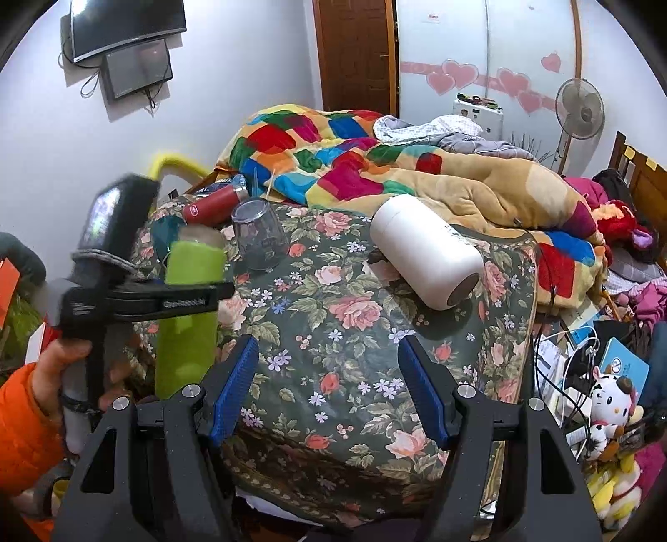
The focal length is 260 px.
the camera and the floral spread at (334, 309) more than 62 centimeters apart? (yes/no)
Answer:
No.
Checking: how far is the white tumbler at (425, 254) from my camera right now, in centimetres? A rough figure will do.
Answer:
Approximately 25 centimeters.
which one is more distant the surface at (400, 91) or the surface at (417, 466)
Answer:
The surface at (400, 91).
